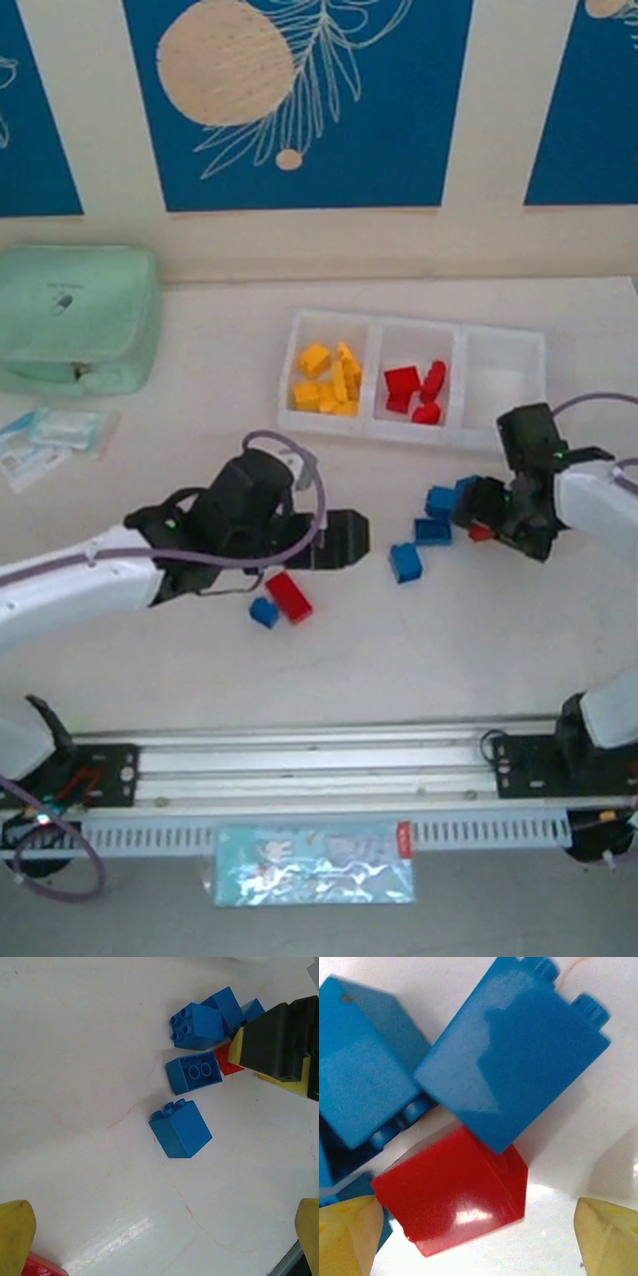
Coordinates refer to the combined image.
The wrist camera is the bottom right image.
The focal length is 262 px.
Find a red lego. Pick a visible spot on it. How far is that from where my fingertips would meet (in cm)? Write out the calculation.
Where the fingertips would meet: at (478, 1209), depth ≈ 9.4 cm
Red lego: at (457, 1189), depth ≈ 7.5 cm
Ahead = object depth - fingertip depth = 7.5 - 9.4 = -1.9 cm
Right of the fingertips ≈ -0.7 cm
Down from the fingertips ≈ -1.3 cm
Distance = √(ahead² + right² + down²) = √((-1.9)² + (-0.7)² + (-1.3)²) = 2.4 cm
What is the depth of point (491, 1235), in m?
0.115
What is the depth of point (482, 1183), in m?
0.073
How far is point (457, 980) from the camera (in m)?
0.089
